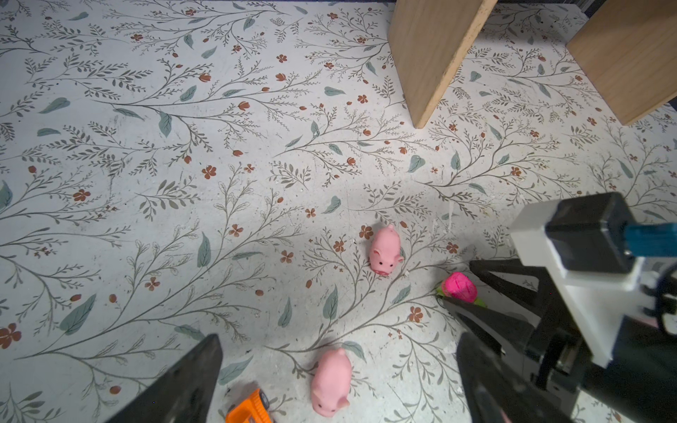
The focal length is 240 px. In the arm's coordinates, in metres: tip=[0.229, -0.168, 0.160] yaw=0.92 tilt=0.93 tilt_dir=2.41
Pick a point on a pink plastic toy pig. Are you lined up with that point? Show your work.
Pink plastic toy pig: at (330, 386)
Where the gripper would land if it went straight down: (319, 342)
Offset right in the picture ≈ 0.009 m
Offset up in the picture ≈ -0.030 m
Picture right, in the arm's axes = (cos(yaw), sin(yaw)) = (cos(0.92), sin(0.92)) = (0.606, 0.796)
Picture up, in the arm's axes = (-sin(yaw), cos(yaw)) = (-0.796, 0.606)
Move = offset right × picture right + offset up × picture up = 0.009 × (0.606, 0.796) + (-0.030) × (-0.796, 0.606) = (0.029, -0.011) m
New position = tip + move = (0.229, -0.168) + (0.029, -0.011) = (0.258, -0.179) m
Distance to move = √(0.029² + (-0.011)²) = 0.031 m
Lined up (within 0.02 m)? 0.031 ≥ 0.02, so no
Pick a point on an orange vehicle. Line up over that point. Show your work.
Orange vehicle: at (252, 404)
Where the gripper would land if it went straight down: (319, 342)
Offset right in the picture ≈ -0.053 m
Offset up in the picture ≈ -0.040 m
Picture right, in the arm's axes = (cos(yaw), sin(yaw)) = (cos(0.92), sin(0.92)) = (0.606, 0.796)
Picture up, in the arm's axes = (-sin(yaw), cos(yaw)) = (-0.796, 0.606)
Move = offset right × picture right + offset up × picture up = -0.053 × (0.606, 0.796) + (-0.040) × (-0.796, 0.606) = (0.000, -0.066) m
New position = tip + move = (0.229, -0.168) + (0.000, -0.066) = (0.229, -0.234) m
Distance to move = √(0.000² + (-0.066)²) = 0.066 m
Lined up before the move (within 0.02 m)? 0.066 ≥ 0.02, so no
